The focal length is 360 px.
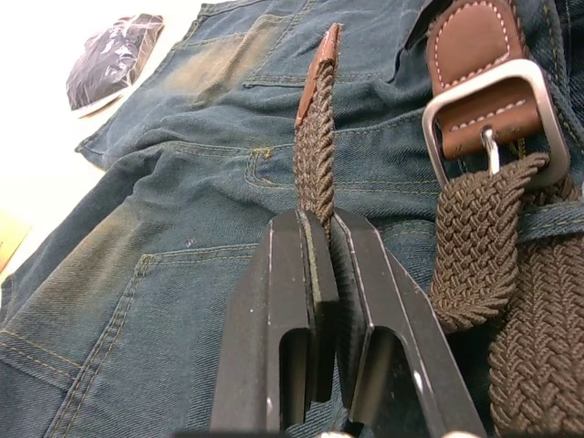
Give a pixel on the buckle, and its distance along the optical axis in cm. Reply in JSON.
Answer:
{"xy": [498, 115], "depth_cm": 12.0}

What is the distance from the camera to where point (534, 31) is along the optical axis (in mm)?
131

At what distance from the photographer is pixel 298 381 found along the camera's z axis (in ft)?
0.200

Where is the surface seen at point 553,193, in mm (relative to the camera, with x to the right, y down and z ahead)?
(80, -8, 108)

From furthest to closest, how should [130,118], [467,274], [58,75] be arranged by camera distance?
[58,75]
[130,118]
[467,274]

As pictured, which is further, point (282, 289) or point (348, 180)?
point (348, 180)

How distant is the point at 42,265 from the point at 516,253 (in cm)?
33.3

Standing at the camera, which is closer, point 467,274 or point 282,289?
point 282,289

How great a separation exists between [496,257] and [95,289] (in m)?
0.242

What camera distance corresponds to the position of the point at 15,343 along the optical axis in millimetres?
210

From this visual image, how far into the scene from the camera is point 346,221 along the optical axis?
0.261 ft

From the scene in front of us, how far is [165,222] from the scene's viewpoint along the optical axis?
0.263m

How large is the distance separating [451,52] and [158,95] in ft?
1.185

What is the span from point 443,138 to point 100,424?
0.223 meters

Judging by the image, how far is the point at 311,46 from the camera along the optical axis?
0.309 meters

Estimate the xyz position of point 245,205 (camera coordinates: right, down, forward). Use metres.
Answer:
(-0.030, -0.009, 0.230)

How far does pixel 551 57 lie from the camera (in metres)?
0.130

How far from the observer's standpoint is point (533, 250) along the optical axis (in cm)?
10.5

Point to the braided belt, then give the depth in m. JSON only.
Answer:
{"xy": [316, 146], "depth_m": 0.101}
